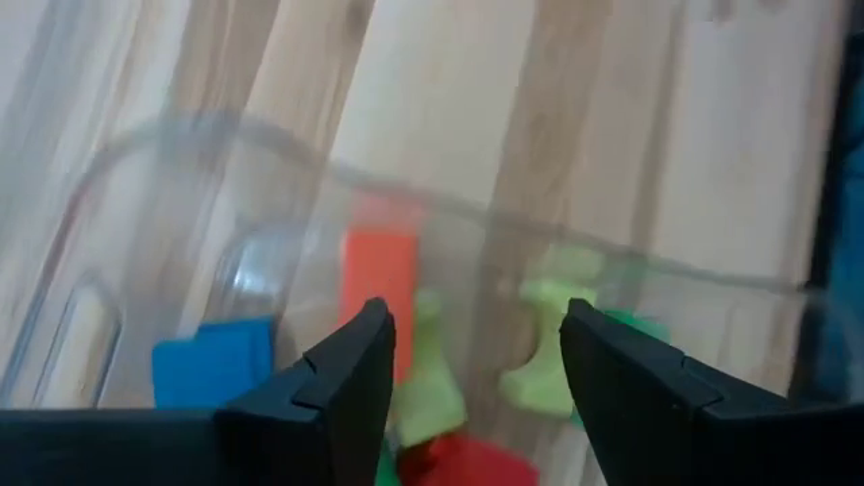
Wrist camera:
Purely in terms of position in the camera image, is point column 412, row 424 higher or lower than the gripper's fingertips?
Lower.
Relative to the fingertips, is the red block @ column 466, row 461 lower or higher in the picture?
Lower.
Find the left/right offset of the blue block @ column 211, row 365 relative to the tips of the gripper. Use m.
0.104 m to the left.
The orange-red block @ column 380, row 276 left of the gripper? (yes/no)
Yes.
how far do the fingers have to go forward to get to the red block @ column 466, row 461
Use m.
Approx. 0.050 m.
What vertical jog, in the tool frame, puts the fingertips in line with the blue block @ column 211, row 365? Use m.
0.052 m down.
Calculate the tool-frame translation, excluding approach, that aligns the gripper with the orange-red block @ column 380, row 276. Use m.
0.035 m to the left and 0.023 m down.
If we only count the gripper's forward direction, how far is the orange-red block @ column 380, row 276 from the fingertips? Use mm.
Approx. 82 mm.
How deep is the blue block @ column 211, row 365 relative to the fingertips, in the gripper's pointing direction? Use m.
Approx. 0.056 m.
